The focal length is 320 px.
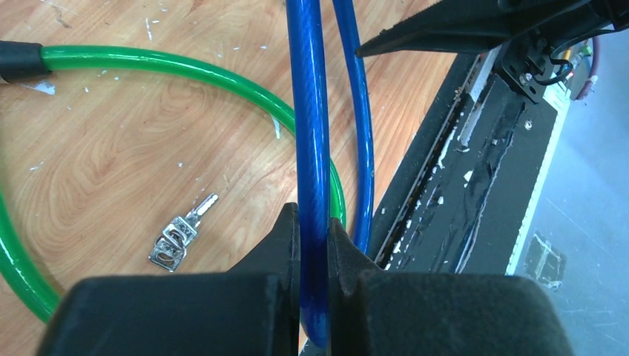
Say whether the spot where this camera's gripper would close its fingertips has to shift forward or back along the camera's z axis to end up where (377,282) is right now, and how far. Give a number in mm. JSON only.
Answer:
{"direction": "back", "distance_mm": 115}

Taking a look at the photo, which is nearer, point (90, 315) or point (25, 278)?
point (90, 315)

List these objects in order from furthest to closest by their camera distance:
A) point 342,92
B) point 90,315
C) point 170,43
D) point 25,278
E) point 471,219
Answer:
1. point 471,219
2. point 342,92
3. point 170,43
4. point 25,278
5. point 90,315

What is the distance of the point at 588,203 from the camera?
37.3 cm

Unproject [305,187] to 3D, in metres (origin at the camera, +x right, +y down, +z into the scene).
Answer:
(-0.005, 0.002, 0.111)

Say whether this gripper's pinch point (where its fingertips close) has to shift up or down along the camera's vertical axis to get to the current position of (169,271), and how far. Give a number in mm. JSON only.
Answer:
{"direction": "down", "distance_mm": 37}

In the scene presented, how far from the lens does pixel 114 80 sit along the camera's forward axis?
200 mm

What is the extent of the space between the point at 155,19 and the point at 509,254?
360 millimetres

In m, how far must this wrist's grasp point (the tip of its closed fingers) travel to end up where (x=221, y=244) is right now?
0.093

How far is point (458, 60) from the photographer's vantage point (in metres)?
0.330

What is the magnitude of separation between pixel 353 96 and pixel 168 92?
13.2cm

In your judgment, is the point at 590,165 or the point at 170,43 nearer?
the point at 170,43

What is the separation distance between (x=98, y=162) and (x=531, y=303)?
0.731 ft

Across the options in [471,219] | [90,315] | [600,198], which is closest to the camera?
[90,315]

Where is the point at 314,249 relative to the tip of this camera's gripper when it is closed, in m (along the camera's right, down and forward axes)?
(-0.001, 0.006, -0.035)

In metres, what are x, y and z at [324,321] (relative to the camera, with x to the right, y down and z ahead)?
(0.002, 0.050, 0.113)

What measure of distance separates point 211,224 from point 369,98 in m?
0.165

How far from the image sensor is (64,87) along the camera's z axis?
0.621ft

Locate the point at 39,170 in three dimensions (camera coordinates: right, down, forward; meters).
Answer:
(-0.159, -0.006, 0.179)

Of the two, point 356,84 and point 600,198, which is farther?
point 600,198

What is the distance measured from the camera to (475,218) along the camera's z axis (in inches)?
11.80

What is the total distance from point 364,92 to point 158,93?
5.70 inches

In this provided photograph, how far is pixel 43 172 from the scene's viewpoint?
0.180 m

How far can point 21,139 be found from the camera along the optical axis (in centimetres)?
17.8

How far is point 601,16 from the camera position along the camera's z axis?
31.5 cm

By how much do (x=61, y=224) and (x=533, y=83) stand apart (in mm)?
445

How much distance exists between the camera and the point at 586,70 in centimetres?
41.0
